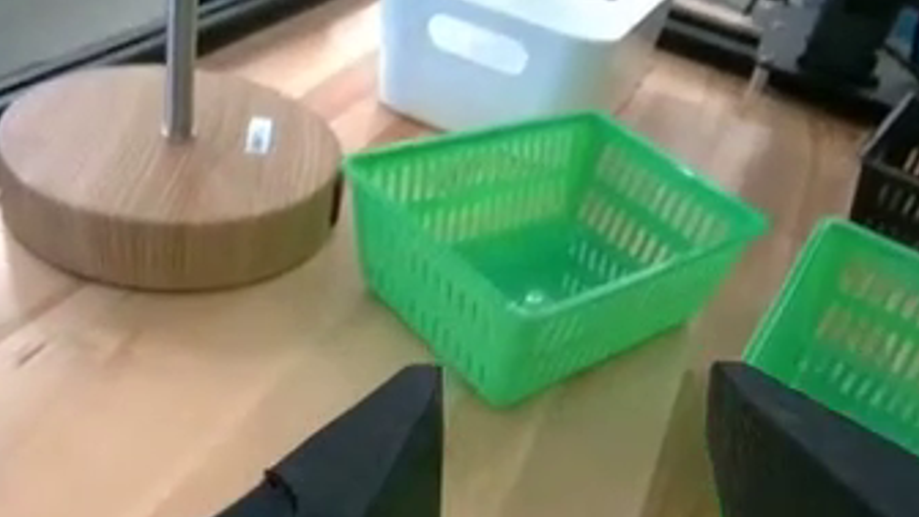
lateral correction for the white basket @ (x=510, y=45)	left
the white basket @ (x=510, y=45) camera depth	47cm
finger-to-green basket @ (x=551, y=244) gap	33cm
